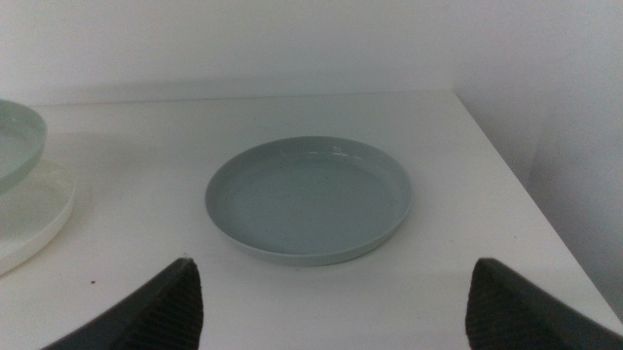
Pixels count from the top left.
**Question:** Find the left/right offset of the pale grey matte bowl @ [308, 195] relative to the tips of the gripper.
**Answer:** 0.011 metres left.

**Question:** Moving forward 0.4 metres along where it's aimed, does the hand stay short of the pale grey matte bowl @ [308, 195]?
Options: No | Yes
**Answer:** No

